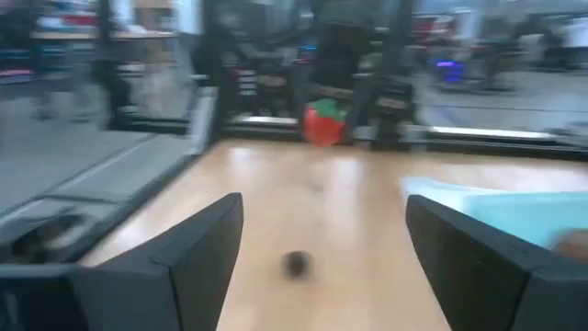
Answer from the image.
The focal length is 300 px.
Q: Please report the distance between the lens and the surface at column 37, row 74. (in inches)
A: The z-distance from the camera to the surface at column 37, row 74 is 129.9 in.
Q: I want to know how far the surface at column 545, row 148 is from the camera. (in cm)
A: The range from the camera to the surface at column 545, row 148 is 56.5 cm.
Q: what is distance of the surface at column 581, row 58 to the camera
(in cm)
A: Measured from the camera, the surface at column 581, row 58 is 416.1 cm away.
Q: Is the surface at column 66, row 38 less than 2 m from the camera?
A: No
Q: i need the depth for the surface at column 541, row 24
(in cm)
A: From the viewpoint of this photo, the surface at column 541, row 24 is 429.2 cm away.
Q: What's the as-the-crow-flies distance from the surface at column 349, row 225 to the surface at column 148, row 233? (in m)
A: From the surface at column 349, row 225 to the surface at column 148, row 233 it is 0.233 m.
